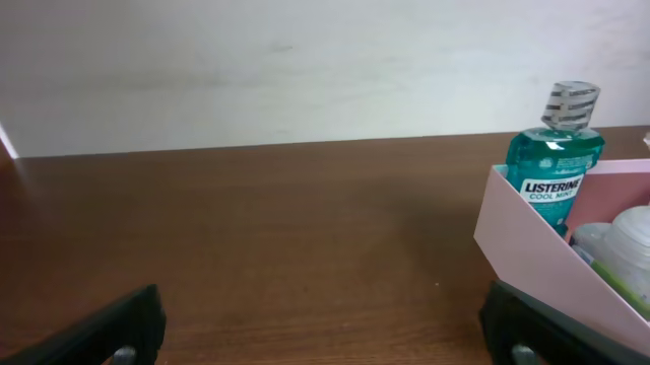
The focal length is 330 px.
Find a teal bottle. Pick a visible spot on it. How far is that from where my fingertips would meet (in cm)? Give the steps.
Where the fingertips would meet: pixel (322, 299), depth ≈ 9.5 cm
Teal bottle: pixel (554, 152), depth ≈ 27.6 cm
Forward = object depth - fingertip depth = 27.6 - 9.5 = 18.1 cm
Right of the fingertips ≈ 19.3 cm
Down from the fingertips ≈ -6.0 cm
Distance = sqrt(forward^2 + right^2 + down^2) = sqrt(18.1^2 + 19.3^2 + (-6.0)^2) = 27.1 cm
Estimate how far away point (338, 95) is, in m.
0.592
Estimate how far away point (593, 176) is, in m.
0.334
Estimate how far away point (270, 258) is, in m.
0.360
